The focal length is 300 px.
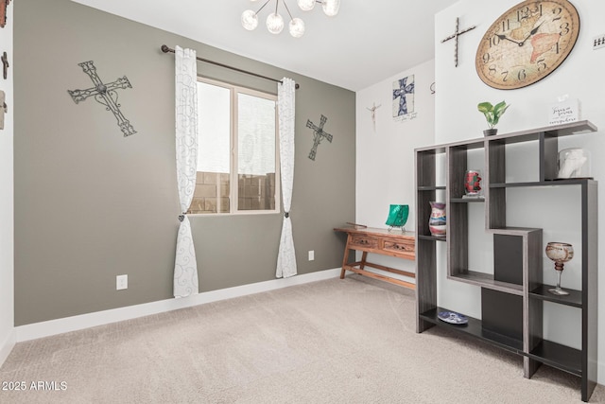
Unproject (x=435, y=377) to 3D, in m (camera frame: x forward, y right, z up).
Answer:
(1.79, 0.79, -1.05)

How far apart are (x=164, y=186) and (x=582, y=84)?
3.23 metres

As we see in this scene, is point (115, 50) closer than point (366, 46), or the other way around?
point (115, 50)

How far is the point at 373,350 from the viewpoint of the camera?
83.1 inches

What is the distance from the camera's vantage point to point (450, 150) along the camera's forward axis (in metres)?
2.14

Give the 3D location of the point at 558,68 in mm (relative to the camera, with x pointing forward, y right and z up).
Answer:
(1896, 1612, 840)

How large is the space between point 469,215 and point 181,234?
252 centimetres

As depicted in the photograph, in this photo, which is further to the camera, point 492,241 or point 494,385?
point 492,241

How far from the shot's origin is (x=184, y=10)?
8.46 ft

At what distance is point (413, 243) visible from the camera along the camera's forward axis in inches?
122

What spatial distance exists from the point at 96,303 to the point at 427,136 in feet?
12.2

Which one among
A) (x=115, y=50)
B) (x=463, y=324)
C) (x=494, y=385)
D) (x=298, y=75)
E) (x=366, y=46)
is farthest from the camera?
(x=298, y=75)

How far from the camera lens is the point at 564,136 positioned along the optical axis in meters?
1.85

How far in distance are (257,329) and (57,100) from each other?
244cm

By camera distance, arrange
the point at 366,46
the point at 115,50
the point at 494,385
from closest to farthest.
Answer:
1. the point at 494,385
2. the point at 115,50
3. the point at 366,46

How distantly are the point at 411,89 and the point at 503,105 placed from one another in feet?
6.01

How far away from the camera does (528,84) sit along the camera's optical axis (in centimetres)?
202

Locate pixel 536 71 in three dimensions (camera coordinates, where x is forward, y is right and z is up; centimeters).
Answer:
(199, 155, 86)

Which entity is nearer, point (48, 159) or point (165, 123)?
point (48, 159)

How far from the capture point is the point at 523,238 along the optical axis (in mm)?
1809

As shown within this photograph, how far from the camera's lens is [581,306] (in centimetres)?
159

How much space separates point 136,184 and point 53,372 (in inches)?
58.9

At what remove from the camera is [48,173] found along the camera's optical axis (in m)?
2.37
